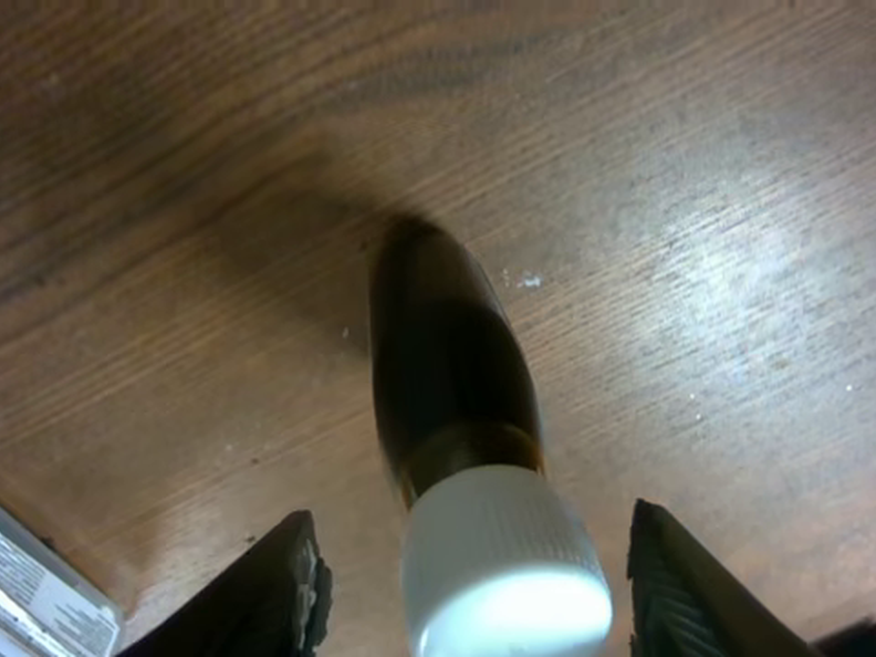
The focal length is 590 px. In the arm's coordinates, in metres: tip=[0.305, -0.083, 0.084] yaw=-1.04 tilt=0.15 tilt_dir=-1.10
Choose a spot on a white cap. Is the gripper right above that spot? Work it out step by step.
White cap: at (506, 594)
Going straight down, the gripper lands at: (449, 543)
Offset right in the picture ≈ 0.005 m
Offset up in the picture ≈ 0.009 m (measured parallel to the ground, though from here the point appears below the landing spot)
Picture right, in the arm's axes = (cos(yaw), sin(yaw)) = (cos(-1.04), sin(-1.04)) = (0.506, -0.862)
Picture up, in the arm's axes = (-sin(yaw), cos(yaw)) = (0.862, 0.506)
Move = offset right × picture right + offset up × picture up = 0.005 × (0.506, -0.862) + 0.009 × (0.862, 0.506) = (0.010, 0.000) m
Goal = tip + move = (0.305, -0.083) + (0.010, 0.000) = (0.315, -0.083) m
Length of the move = √(0.010² + 0.000²) = 0.010 m
Lined up (within 0.02 m)? 0.010 < 0.02, so yes
